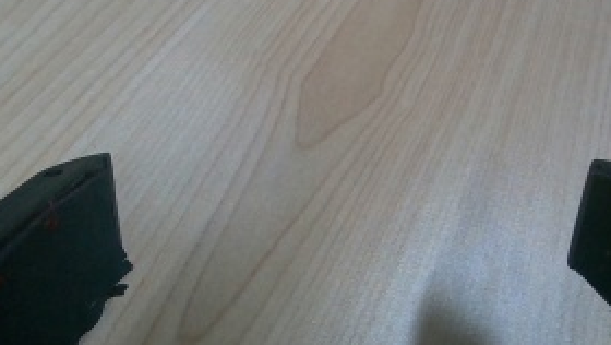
### depth of the point at (570, 223)
Use inches.
5.0 in.

### What's the distance from my viewpoint to the point at (481, 140) in inches?
5.5 in.

### What is the depth value of the point at (46, 5) in inches?
5.8 in.

### Quick one: depth of the point at (500, 94) in inches?
5.9 in.

### Camera-wise, the point at (426, 46) or the point at (533, 208), which is closer?
The point at (533, 208).

### Not the pixel distance, the real one: how far is the point at (46, 5) from the point at (500, 94) in inches?
5.8 in.

### Guess how far the point at (286, 66) is from the lens. Use inches.
5.7 in.

### How far do you reckon the point at (426, 46) is from the point at (286, 66) in inches?
1.9 in.

